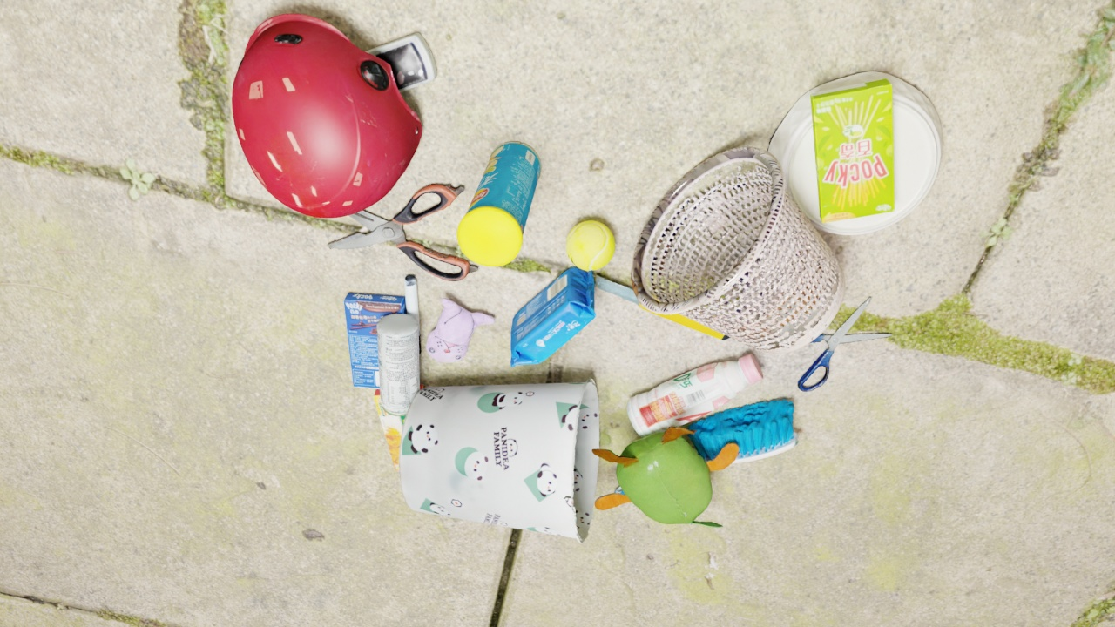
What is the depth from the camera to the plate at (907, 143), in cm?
96.6
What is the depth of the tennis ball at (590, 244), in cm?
104.6
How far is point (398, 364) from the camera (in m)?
1.121
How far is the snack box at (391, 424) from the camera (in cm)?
126.6
